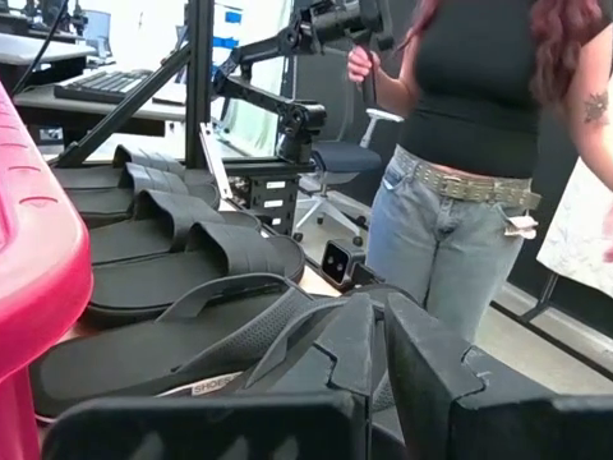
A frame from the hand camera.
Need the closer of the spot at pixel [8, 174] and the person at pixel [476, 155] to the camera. the spot at pixel [8, 174]
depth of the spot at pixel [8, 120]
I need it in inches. 8.2 inches
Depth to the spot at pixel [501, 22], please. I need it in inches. 28.4 inches
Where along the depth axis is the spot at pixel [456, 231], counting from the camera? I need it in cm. 81.1 centimeters
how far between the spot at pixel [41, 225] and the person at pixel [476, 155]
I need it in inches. 31.0 inches
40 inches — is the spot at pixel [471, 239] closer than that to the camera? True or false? true
